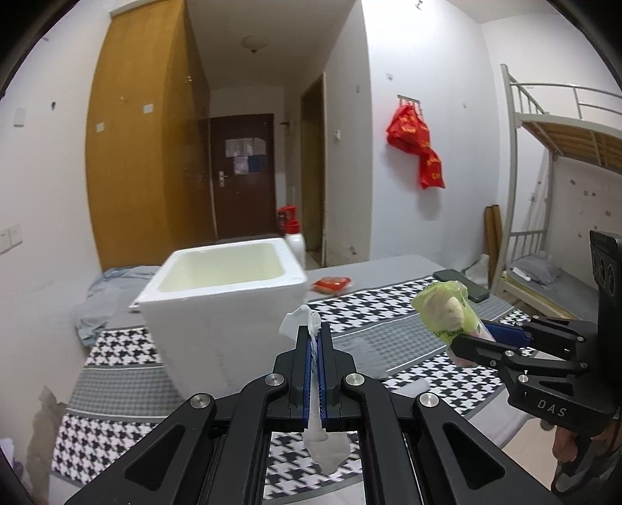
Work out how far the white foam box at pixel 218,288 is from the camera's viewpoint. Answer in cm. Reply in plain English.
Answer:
Somewhere near 21.5 centimetres.
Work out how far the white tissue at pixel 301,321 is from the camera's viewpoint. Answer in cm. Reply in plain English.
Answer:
Somewhere near 11.7 centimetres.
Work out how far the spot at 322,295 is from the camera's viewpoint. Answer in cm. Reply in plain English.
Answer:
Somewhere near 52.6 centimetres.
